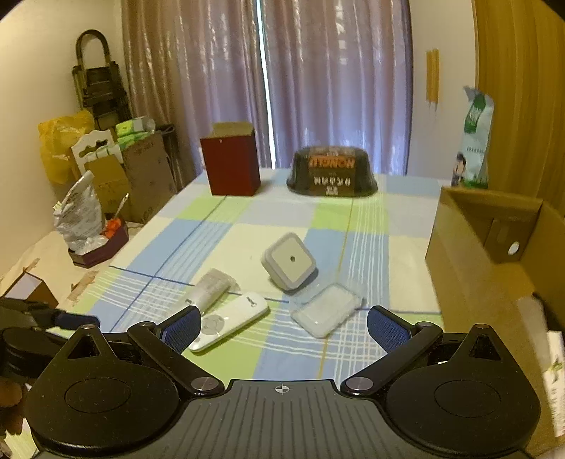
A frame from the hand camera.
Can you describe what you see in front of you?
Several small, pale items lie on a light-coloured surface between my black gripper parts, with a dark red box and a dark, rounded object towards the back. A large open cardboard box stands on the right, and more boxes and bags are on the left. Curtains hang in front of a bright window in the background.
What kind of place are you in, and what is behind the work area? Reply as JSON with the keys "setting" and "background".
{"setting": "indoor room", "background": "window with curtains"}
The spot at pixel (407, 136) or the open cardboard box located at (469, 243), farther from camera?
The spot at pixel (407, 136)
Given the point located at (289, 261) and the point located at (230, 323), return the one farther from the camera.
The point located at (289, 261)
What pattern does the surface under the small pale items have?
It has broad, soft-edged bands of pale blue, green and cream.
